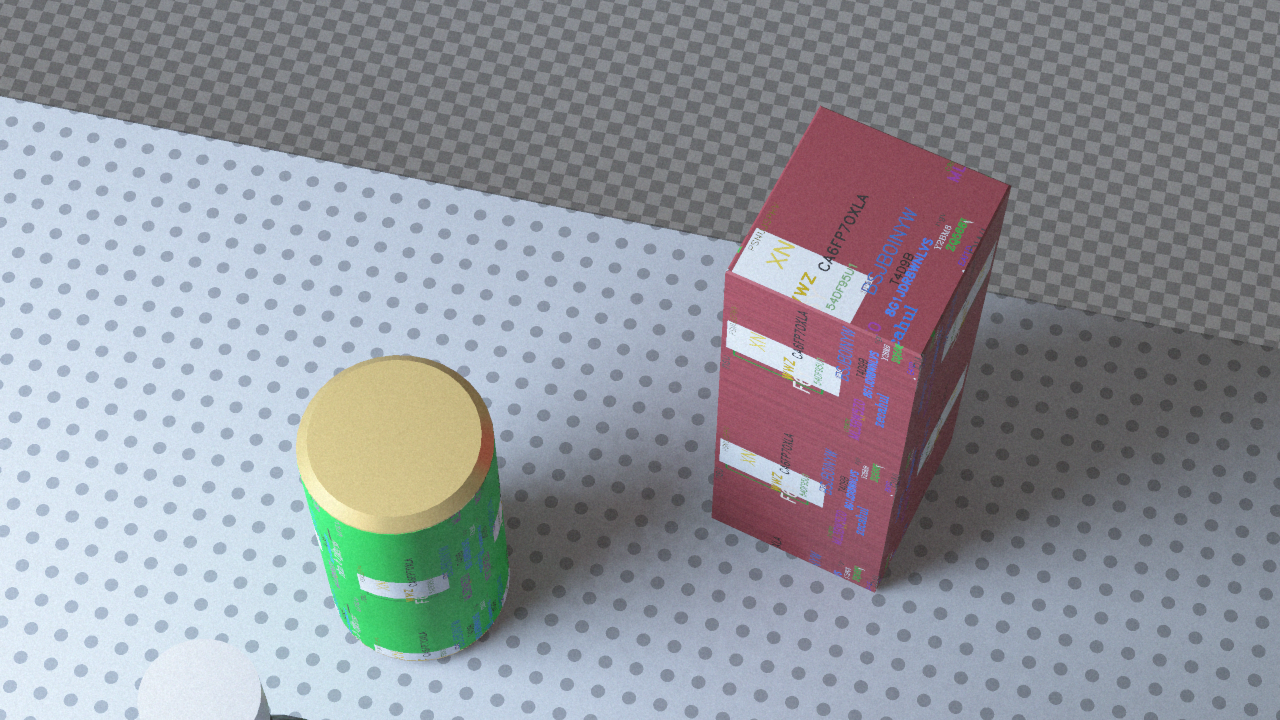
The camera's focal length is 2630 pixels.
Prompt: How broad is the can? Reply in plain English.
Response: Approximately 0.064 metres.

